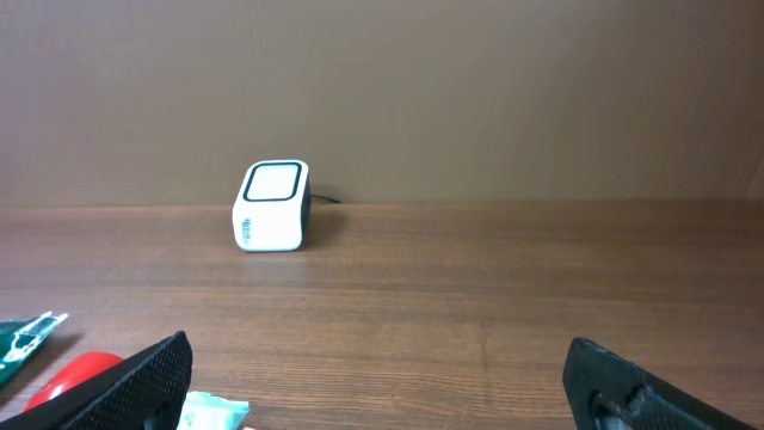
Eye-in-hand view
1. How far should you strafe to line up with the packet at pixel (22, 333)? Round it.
left 33 centimetres
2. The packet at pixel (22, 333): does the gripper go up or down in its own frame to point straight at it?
down
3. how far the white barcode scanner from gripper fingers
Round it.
42 centimetres
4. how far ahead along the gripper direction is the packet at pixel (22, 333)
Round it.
20 centimetres
